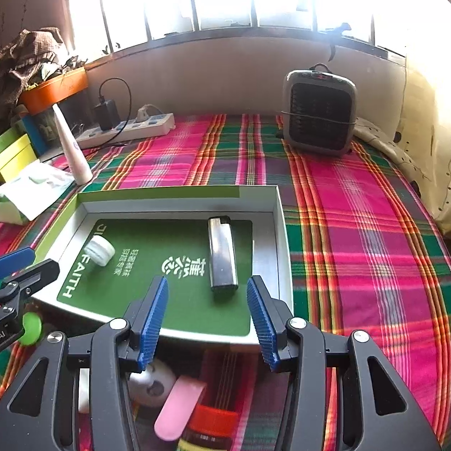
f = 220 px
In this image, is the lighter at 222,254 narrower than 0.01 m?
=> No.
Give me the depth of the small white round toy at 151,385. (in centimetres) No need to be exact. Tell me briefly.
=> The range from the camera to the small white round toy at 151,385 is 11 cm.
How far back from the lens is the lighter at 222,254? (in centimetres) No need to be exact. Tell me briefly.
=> The range from the camera to the lighter at 222,254 is 19 cm.
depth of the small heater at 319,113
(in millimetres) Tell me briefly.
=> In camera coordinates, the small heater at 319,113 has a depth of 264 mm.
